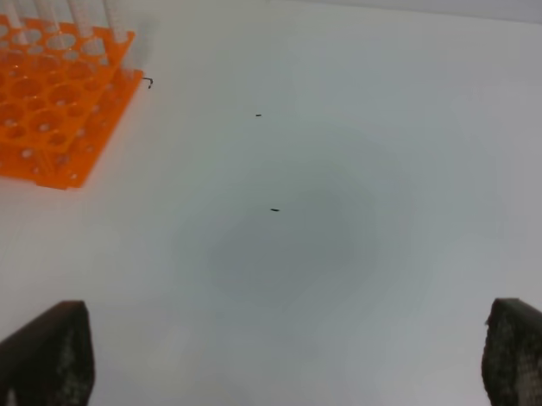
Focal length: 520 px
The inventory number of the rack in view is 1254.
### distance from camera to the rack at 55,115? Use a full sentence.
The z-distance from the camera to the rack at 55,115 is 47 centimetres.

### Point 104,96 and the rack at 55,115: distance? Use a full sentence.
The distance separating point 104,96 and the rack at 55,115 is roughly 6 centimetres.

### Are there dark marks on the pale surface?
Yes, a few small ones

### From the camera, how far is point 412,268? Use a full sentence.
Measured from the camera, point 412,268 is 44 centimetres away.

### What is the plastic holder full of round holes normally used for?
Holding test tubes upright

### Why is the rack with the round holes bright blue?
It isn't blue; it's orange

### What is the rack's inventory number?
The rack's inventory number is 1254.

